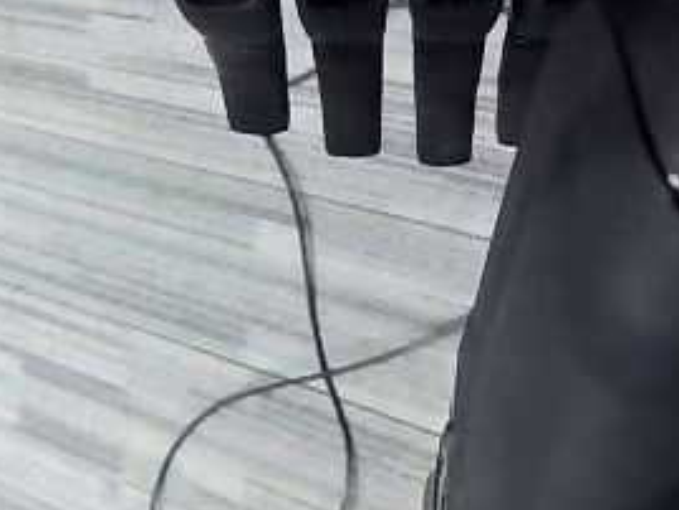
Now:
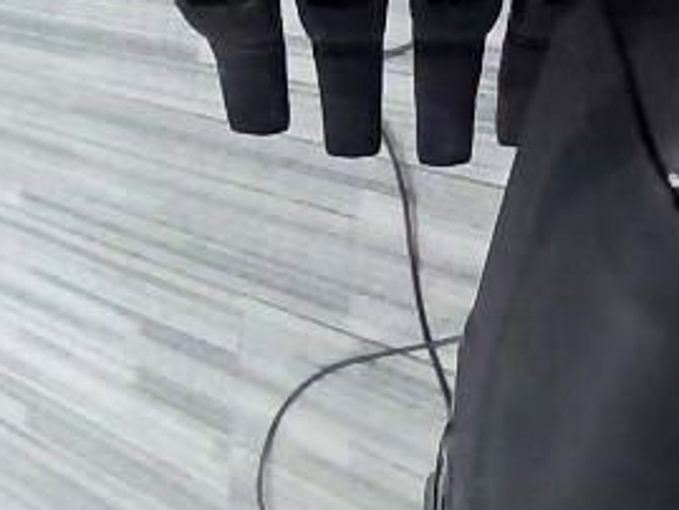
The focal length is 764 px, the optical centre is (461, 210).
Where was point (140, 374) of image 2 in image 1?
[22, 414]
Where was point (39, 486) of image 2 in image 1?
out of view
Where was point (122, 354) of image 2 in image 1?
[4, 393]
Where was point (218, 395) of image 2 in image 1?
[107, 433]
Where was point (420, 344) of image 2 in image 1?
[316, 374]
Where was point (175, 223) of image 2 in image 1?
[62, 254]
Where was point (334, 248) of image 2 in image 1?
[229, 279]
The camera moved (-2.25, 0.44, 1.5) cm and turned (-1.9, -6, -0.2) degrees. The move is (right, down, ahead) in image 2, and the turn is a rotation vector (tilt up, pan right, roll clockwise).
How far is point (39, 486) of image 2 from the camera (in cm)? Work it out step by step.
Same point in image 1: out of view, so can't triangulate
Estimated depth ≈ 117.6 cm
